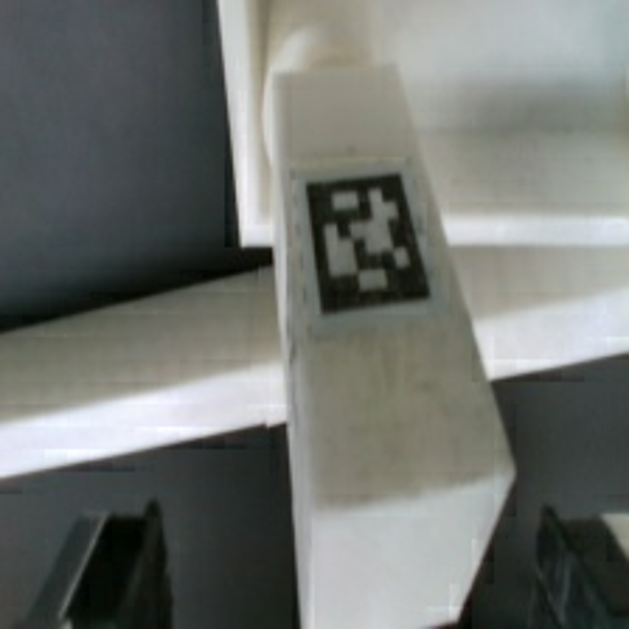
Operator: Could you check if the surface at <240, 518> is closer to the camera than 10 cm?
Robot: Nope.
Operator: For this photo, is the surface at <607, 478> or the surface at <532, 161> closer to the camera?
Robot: surface at <532, 161>
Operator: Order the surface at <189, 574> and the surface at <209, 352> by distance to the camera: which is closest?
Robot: surface at <209, 352>
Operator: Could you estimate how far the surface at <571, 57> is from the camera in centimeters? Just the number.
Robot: 14.2
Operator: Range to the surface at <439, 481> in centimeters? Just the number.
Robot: 6.5
